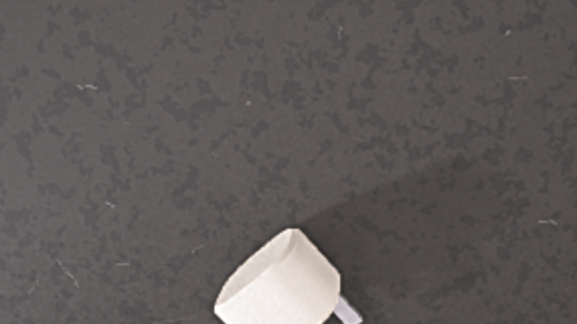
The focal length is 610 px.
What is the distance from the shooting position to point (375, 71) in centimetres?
22.9

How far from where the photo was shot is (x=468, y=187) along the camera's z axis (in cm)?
23.4

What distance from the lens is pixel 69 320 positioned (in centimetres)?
26.2

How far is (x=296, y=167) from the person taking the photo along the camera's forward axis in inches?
9.43

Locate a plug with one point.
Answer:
(286, 300)

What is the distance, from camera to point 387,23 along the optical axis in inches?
8.88
